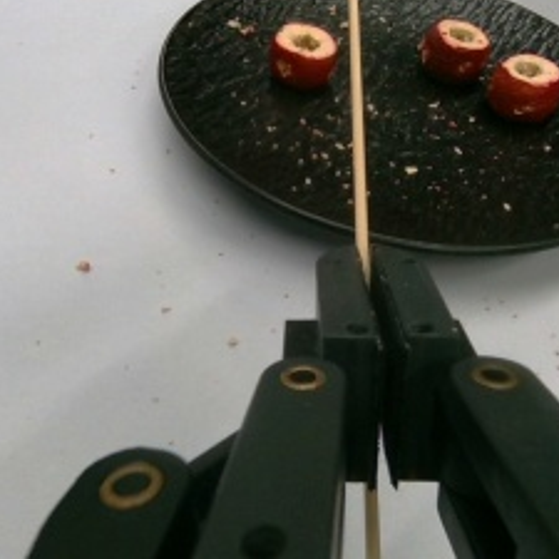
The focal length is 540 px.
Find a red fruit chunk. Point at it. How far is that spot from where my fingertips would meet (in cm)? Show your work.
Where the fingertips would meet: pixel (357, 292), depth ≈ 11.2 cm
Red fruit chunk: pixel (301, 55), depth ≈ 22.3 cm
Ahead = object depth - fingertip depth = 22.3 - 11.2 = 11.1 cm
Right of the fingertips ≈ -1.2 cm
Down from the fingertips ≈ -9.2 cm
Total distance = sqrt(ahead^2 + right^2 + down^2) = sqrt(11.1^2 + (-1.2)^2 + (-9.2)^2) = 14.5 cm
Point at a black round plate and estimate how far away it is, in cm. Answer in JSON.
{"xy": [488, 185], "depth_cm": 20.6}
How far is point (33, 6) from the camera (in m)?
0.28
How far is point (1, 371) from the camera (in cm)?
14.9
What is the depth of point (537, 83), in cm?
22.3
